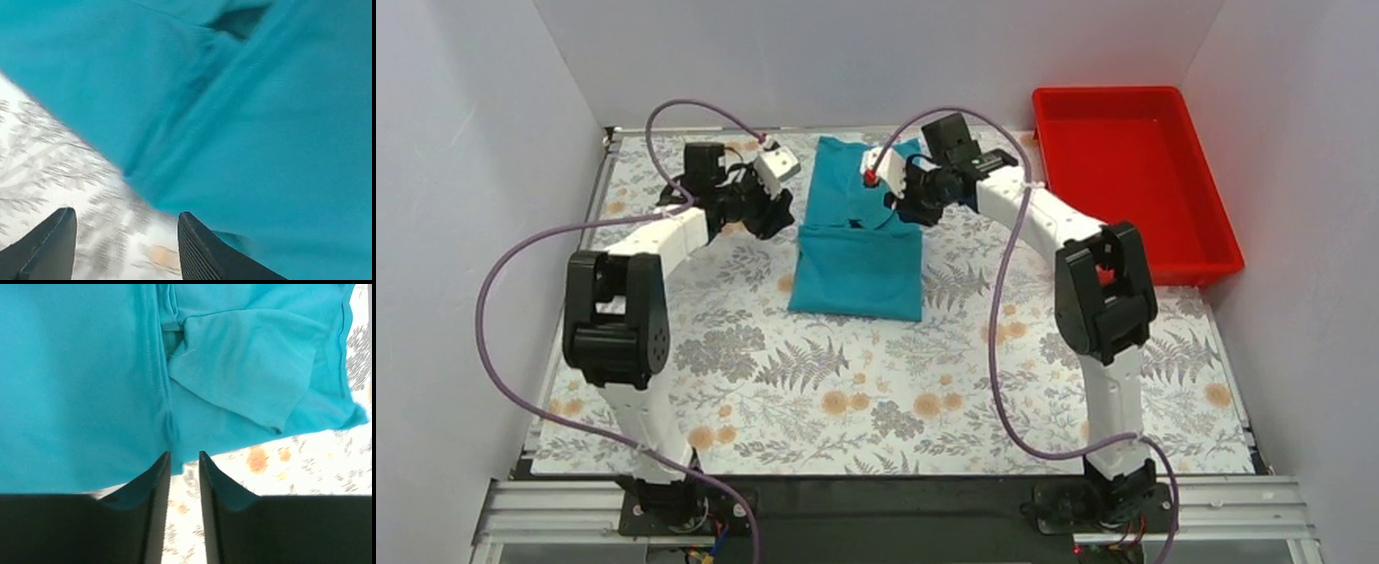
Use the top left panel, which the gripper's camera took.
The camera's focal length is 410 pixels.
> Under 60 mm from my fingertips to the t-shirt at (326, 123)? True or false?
False.
